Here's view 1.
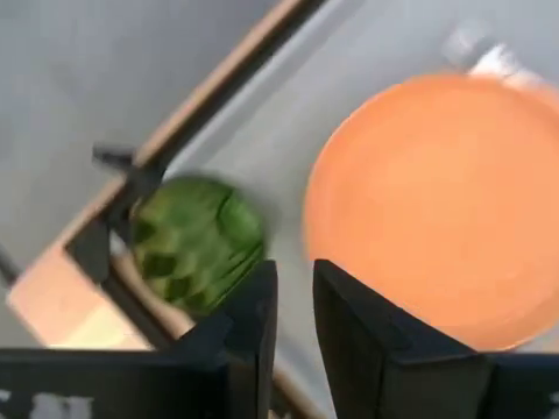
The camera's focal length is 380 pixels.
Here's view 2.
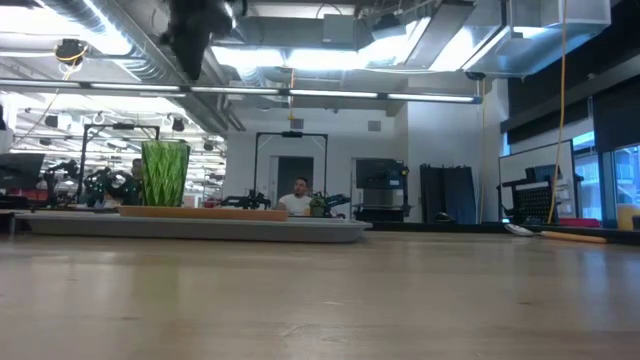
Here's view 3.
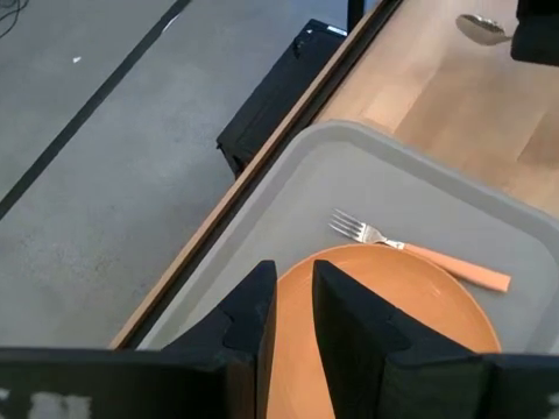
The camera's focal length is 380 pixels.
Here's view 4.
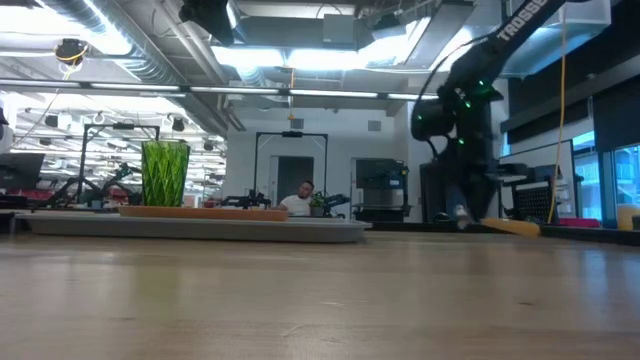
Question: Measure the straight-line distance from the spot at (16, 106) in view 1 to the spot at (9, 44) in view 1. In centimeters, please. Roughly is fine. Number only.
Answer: 22

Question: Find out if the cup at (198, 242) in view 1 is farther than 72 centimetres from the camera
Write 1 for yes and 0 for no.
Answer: 0

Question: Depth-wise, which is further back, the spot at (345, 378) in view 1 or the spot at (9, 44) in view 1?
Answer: spot at (9, 44) in view 1

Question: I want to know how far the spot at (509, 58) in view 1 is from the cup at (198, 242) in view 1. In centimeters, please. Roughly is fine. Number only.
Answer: 34

